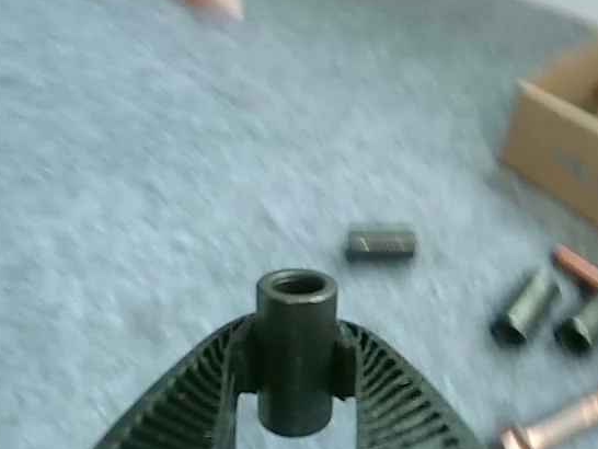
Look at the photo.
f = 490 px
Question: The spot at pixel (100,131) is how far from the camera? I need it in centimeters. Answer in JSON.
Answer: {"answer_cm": 33.9}

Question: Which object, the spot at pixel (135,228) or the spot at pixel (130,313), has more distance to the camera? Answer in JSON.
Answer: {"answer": "spot at pixel (135,228)"}

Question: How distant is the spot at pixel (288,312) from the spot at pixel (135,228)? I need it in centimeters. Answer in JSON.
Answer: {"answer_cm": 19.7}

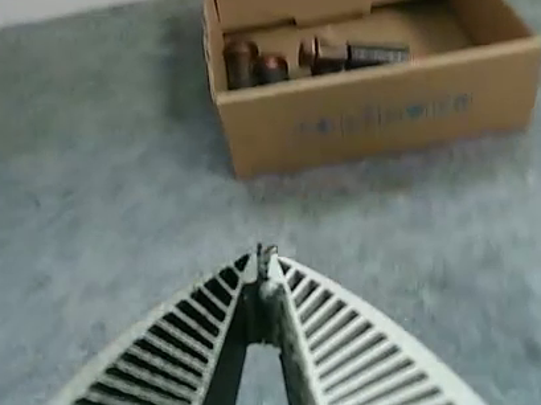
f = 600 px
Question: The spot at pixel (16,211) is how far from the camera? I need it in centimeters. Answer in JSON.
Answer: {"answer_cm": 30.6}

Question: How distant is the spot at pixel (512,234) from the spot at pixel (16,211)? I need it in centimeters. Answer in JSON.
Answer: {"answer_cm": 23.7}

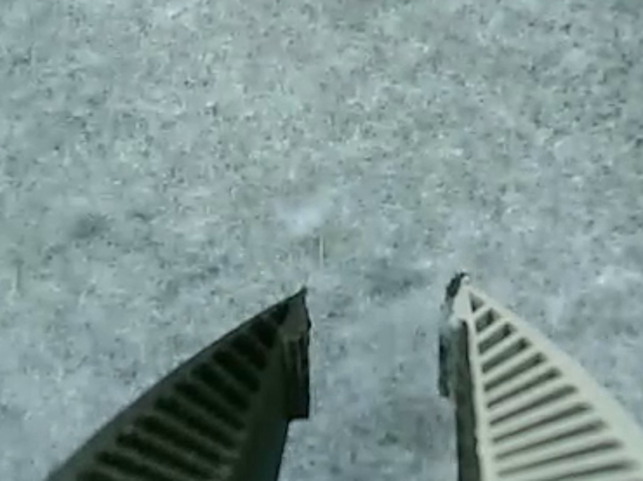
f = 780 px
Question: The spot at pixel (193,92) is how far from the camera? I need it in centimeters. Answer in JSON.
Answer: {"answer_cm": 16.1}

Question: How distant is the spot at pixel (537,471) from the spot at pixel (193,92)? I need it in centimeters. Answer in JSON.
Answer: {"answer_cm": 10.4}

